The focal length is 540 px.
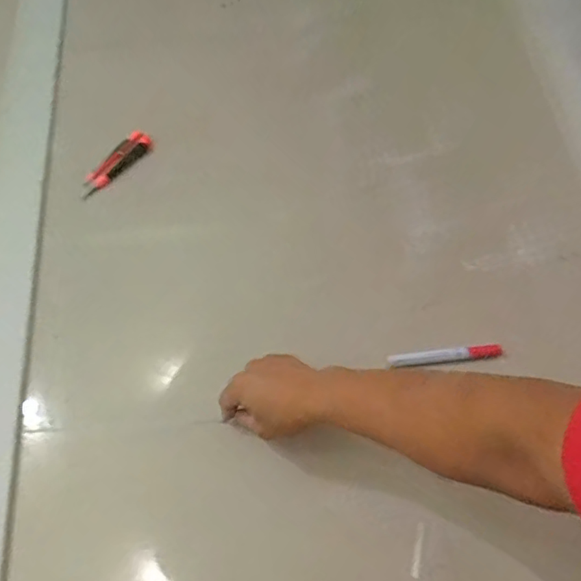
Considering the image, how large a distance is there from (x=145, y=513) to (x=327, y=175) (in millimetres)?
558

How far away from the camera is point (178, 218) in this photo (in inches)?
33.50

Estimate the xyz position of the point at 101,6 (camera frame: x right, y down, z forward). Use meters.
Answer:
(-0.359, -0.541, 1.027)

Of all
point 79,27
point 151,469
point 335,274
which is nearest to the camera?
point 151,469

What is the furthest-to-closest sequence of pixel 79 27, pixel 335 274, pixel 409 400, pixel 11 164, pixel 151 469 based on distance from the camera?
pixel 79 27
pixel 11 164
pixel 335 274
pixel 151 469
pixel 409 400

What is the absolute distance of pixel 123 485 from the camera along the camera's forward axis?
680 millimetres

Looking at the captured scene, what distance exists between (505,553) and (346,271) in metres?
0.393

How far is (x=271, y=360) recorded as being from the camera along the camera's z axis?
586 millimetres

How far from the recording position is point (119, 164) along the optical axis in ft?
2.909

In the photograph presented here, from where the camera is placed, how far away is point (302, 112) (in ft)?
3.351

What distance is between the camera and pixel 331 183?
0.844 meters

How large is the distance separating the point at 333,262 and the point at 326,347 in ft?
0.402

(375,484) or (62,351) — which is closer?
(375,484)

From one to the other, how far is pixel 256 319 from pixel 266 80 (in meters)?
0.503

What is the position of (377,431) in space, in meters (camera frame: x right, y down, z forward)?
(0.072, 0.117, 0.448)

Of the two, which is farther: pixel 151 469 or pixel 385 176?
pixel 385 176

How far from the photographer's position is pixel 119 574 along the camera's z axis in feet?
2.090

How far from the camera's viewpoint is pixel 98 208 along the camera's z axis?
0.835 meters

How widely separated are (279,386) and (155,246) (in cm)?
36.3

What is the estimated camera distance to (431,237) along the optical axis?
78.5 centimetres

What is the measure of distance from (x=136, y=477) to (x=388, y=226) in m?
0.490

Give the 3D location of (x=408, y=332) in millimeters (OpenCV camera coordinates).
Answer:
(158, 57, 725)

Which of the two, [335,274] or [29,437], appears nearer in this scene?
[29,437]
